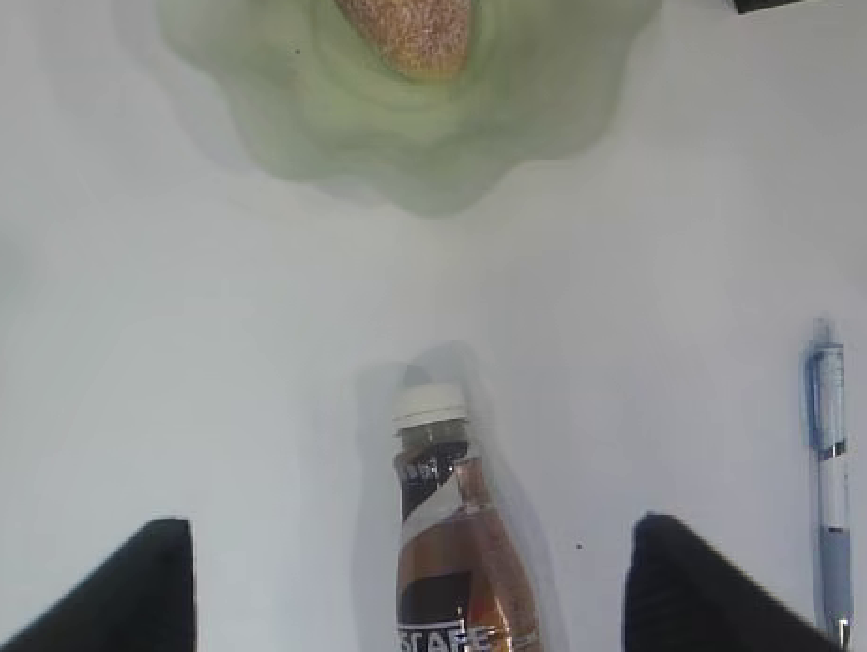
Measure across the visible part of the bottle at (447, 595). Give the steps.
True size ≈ 5.9 cm
Endpoints: (397, 604), (533, 581)
Size in pixels = √((533 - 397)² + (604 - 581)²) = 138 px
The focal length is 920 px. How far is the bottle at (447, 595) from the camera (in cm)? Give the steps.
Distance = focal length · true size / size in pixels = 920 · 5.9 / 138 = 39.3 cm
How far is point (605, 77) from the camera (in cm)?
42.9
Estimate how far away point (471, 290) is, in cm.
43.7
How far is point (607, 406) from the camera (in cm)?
43.1
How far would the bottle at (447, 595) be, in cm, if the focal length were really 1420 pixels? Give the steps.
Distance = focal length · true size / size in pixels = 1420 · 5.9 / 138 = 60.7 cm
